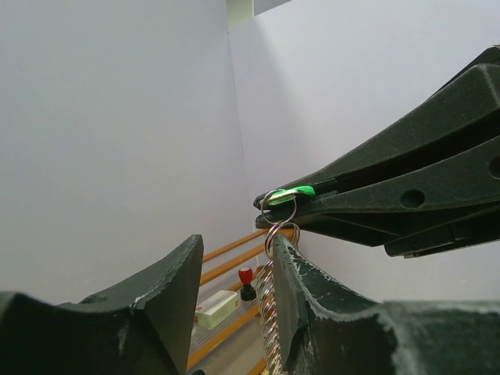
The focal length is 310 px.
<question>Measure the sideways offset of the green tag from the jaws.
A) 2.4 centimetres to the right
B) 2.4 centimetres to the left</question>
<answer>A) 2.4 centimetres to the right</answer>
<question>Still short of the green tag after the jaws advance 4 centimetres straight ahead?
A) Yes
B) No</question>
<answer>B) No</answer>
